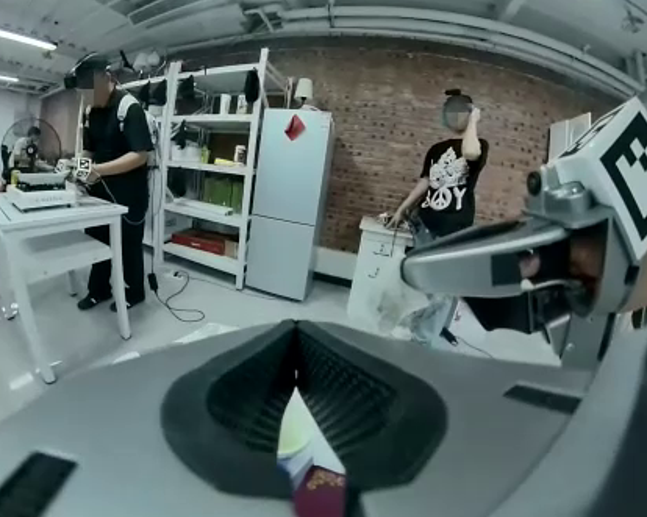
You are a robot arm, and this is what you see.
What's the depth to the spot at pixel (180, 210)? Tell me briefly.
Looks like 6 feet.
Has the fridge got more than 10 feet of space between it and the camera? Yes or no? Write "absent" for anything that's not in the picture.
No.
